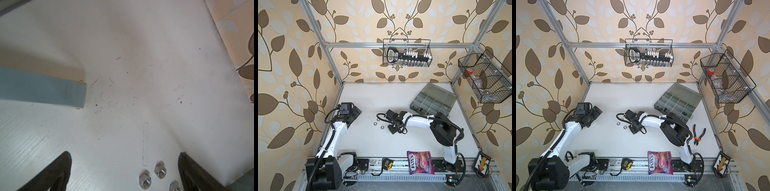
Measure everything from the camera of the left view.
In this image, the depth of the nuts at column 145, row 181 is roughly 23.8 centimetres.
In this image, the depth of the blue-grey flat strip at column 27, row 85 is roughly 12.2 centimetres.
From the image, the width of the nuts at column 145, row 181 is estimated at 2.6 centimetres.
